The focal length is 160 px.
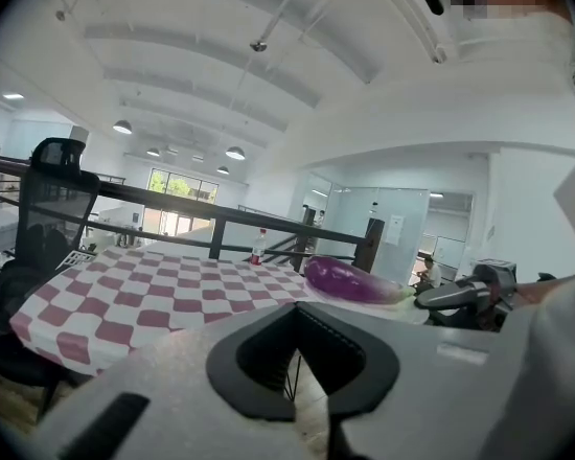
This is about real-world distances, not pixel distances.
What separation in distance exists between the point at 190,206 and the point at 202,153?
5.893 m

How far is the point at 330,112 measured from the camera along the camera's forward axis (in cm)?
278.6

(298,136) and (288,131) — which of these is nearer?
(298,136)

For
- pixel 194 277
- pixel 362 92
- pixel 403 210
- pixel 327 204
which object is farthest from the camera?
pixel 327 204

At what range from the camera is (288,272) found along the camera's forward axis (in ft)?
3.149

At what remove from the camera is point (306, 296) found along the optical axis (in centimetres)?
70.5

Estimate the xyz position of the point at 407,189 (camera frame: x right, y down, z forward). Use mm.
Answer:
(2823, -953, 3145)

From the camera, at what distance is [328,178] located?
457.3 centimetres

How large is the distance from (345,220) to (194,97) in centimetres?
541.6

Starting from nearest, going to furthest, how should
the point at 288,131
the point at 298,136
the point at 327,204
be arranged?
the point at 298,136 → the point at 288,131 → the point at 327,204

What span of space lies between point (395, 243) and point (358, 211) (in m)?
1.404

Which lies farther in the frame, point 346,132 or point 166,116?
point 166,116

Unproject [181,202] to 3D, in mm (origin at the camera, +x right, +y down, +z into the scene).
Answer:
(-586, -152, 778)

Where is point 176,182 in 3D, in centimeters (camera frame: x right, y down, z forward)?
(-427.1, -181.7, 523.8)

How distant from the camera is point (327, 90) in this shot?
267.4 cm

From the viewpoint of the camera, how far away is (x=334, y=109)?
8.937 feet

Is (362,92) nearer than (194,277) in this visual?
No

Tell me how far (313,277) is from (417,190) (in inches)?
161.75

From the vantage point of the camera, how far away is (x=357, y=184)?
14.354ft

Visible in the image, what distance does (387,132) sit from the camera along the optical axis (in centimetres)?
175.4

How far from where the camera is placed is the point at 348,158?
8.143 feet

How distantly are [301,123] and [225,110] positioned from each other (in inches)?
84.07

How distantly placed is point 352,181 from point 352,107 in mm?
2436
